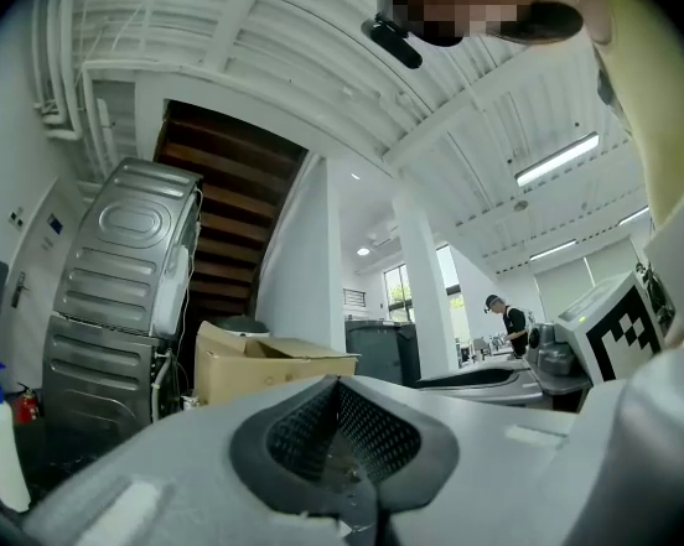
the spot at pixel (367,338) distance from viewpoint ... 1194 mm.
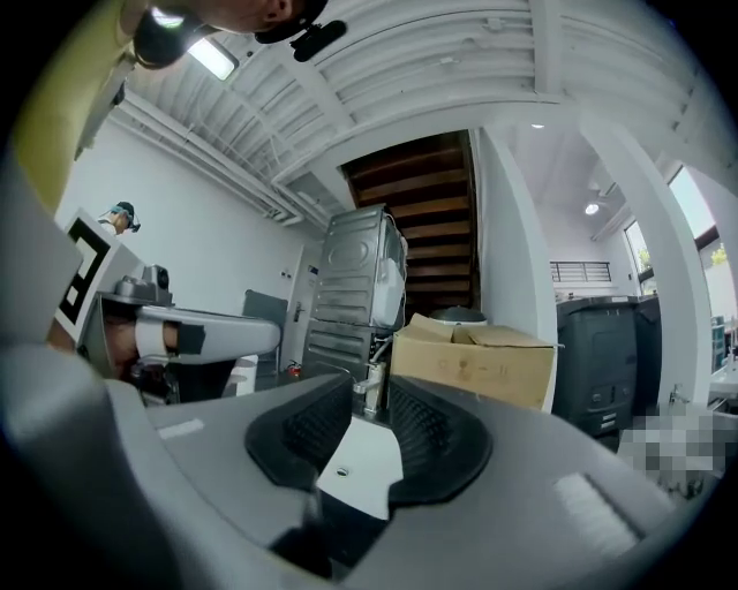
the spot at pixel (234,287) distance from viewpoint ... 1850 mm.
